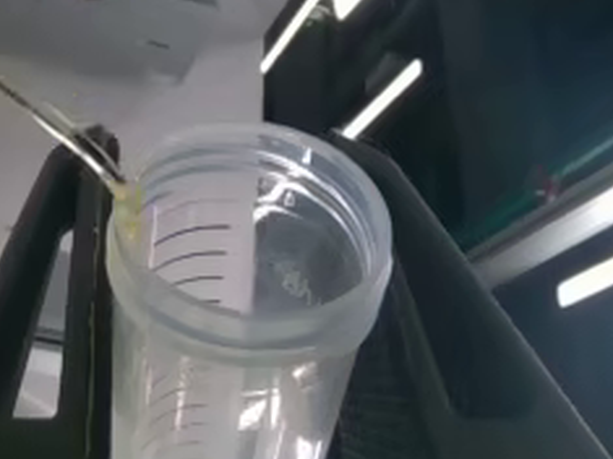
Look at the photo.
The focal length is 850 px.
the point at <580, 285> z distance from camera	3.65 metres
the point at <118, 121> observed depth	3.75 metres
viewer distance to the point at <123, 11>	3.40 metres
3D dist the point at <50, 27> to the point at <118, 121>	0.52 metres
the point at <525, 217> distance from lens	3.84 metres
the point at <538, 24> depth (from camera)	4.39 metres
